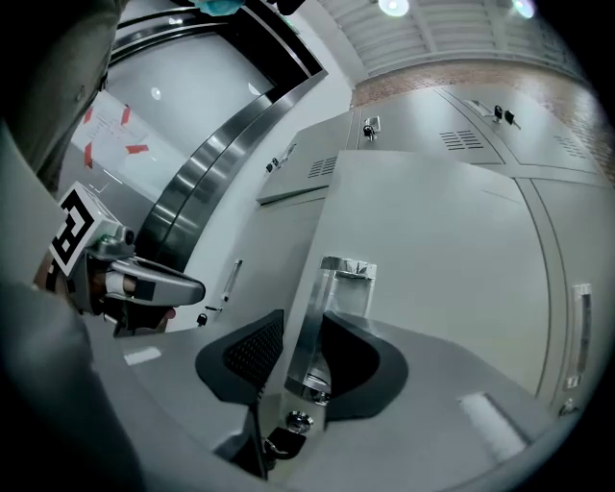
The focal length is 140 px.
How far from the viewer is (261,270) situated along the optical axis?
0.274 m

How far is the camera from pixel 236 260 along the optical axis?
0.343 meters

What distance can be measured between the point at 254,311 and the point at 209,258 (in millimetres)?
235

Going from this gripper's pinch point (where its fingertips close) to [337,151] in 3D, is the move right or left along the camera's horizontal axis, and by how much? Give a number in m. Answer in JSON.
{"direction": "right", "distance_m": 0.090}

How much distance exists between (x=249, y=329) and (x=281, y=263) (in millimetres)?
184

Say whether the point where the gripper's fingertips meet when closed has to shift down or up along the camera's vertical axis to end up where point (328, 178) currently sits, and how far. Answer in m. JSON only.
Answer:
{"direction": "up", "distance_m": 0.187}

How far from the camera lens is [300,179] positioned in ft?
1.173

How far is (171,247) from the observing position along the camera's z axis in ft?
0.930

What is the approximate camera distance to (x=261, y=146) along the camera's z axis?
497 mm

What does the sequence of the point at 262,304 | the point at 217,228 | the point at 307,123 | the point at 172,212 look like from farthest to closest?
the point at 307,123 > the point at 217,228 > the point at 172,212 > the point at 262,304

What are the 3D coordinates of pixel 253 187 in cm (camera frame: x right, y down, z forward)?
(-18.2, -18.1, 47.1)

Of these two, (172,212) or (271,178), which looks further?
(271,178)

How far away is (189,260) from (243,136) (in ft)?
1.456

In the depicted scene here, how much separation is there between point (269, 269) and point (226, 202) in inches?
10.99

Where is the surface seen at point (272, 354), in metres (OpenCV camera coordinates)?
(-0.023, 0.078, 0.083)

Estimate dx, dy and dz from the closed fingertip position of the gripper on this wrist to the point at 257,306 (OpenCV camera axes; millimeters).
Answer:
(-78, 63, 127)

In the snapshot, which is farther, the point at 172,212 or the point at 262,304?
the point at 172,212

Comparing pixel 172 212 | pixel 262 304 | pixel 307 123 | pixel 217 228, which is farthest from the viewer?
pixel 307 123

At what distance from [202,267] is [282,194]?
296 millimetres

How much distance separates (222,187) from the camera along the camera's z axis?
15.01 inches

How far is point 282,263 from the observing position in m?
0.249

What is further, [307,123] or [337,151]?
[307,123]

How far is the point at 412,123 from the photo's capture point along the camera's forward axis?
0.229m

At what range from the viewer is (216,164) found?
1.190ft

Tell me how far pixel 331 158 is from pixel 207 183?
34.5 centimetres

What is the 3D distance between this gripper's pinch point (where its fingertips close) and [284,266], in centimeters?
14.0

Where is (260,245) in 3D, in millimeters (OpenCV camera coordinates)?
(-102, 13, 320)
